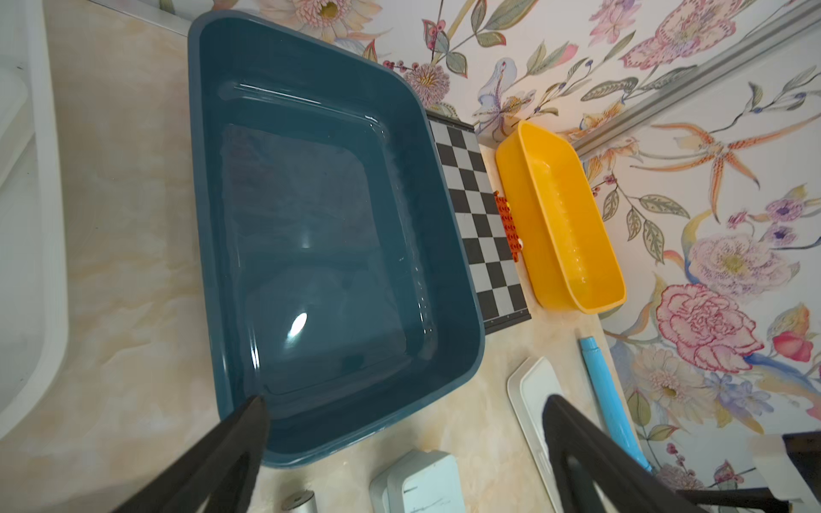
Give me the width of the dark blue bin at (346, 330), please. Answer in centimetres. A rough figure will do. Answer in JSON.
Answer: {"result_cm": 25}
